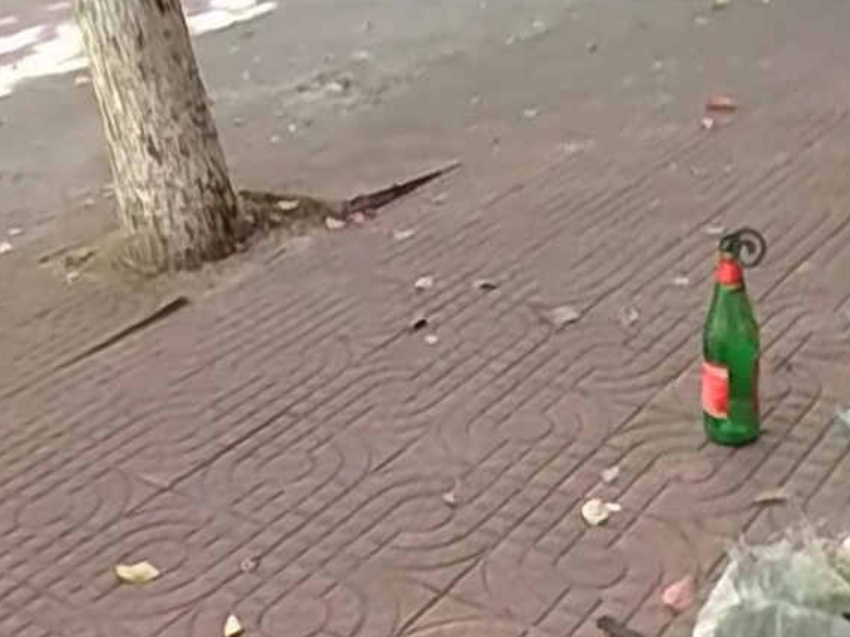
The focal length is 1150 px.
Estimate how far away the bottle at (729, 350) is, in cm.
159.4
